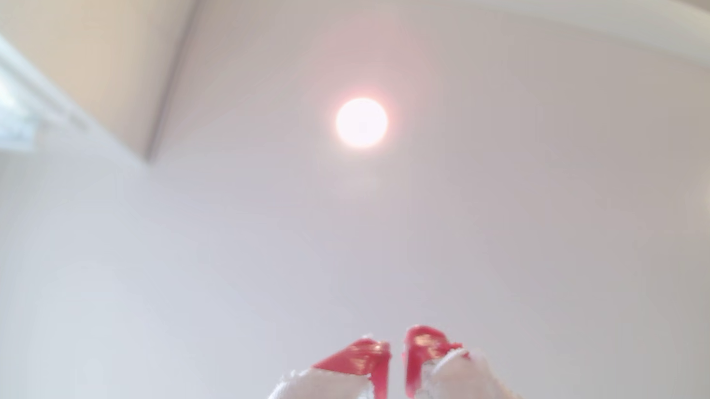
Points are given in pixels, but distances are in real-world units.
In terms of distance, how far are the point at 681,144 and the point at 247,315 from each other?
2.879 feet

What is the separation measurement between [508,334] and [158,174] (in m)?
0.69

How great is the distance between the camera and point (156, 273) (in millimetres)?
1028

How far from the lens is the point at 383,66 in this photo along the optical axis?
3.466 feet

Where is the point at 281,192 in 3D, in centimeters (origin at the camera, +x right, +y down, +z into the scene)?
(-12.6, -1.3, 103.2)

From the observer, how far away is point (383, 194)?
1.02 meters

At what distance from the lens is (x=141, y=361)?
1005mm

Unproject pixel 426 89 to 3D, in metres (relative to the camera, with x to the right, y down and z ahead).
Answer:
(0.126, -0.198, 1.044)

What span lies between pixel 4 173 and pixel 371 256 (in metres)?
0.82

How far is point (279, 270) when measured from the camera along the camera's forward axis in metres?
1.01

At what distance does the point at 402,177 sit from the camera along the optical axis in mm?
1020

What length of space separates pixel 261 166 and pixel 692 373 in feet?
2.97

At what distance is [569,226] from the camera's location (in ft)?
3.23

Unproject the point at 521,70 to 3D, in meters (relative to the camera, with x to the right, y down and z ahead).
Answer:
(0.305, -0.240, 1.037)

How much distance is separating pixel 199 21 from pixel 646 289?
99.5 cm

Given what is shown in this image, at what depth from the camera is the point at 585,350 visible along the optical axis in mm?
946

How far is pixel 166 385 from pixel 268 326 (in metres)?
0.23

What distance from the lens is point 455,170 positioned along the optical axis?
39.95 inches
